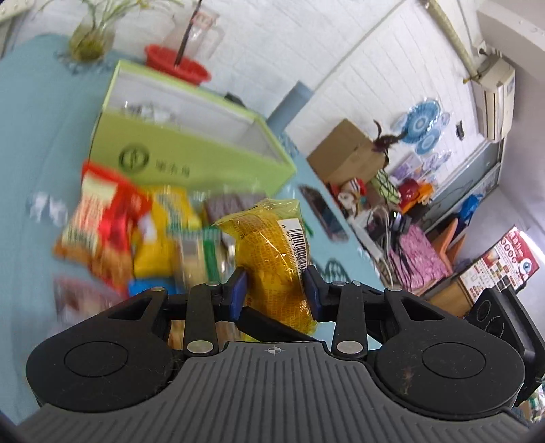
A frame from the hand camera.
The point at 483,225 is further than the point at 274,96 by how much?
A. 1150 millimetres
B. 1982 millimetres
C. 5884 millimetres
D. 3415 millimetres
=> B
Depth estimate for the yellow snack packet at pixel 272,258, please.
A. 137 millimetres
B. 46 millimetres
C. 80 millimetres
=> A
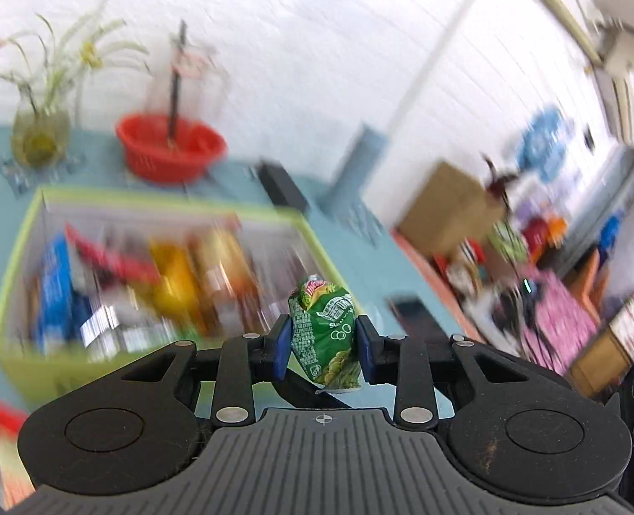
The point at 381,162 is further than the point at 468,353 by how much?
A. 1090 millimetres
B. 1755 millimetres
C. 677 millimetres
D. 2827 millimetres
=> C
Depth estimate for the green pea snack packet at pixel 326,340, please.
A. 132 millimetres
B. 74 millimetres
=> A
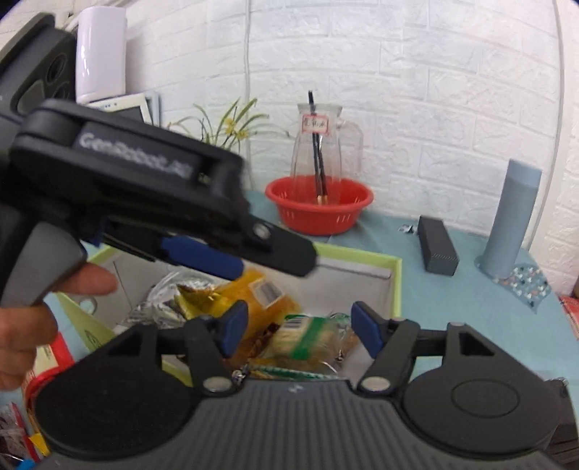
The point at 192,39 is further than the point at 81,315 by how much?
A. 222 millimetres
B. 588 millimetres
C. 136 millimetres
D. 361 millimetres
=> D
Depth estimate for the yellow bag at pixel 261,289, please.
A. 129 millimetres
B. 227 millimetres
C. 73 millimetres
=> B
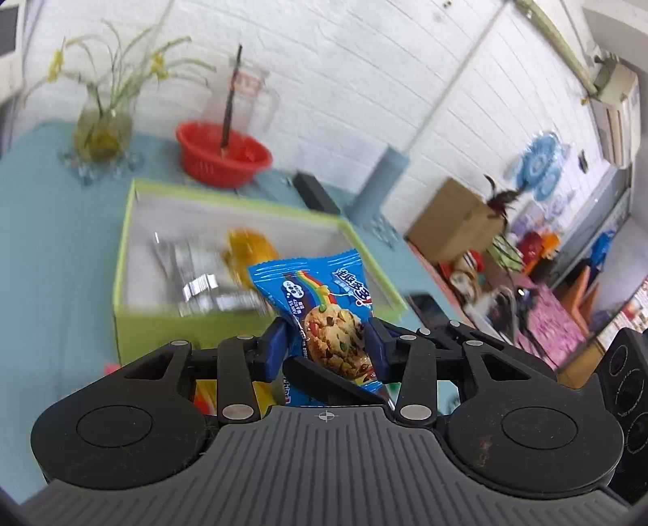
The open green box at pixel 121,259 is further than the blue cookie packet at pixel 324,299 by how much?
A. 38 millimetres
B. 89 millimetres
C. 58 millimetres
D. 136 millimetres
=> A
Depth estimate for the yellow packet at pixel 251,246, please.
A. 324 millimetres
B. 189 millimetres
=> A
